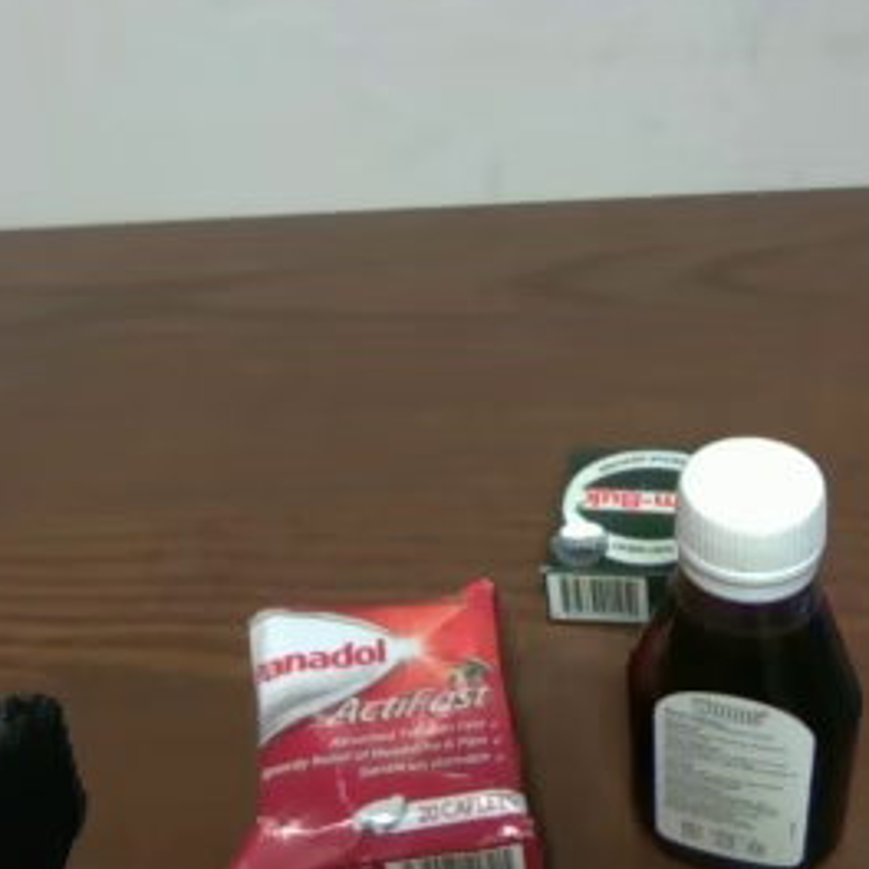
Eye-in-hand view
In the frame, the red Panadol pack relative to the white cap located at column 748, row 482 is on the left.
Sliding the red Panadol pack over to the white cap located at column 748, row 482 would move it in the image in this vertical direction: up.
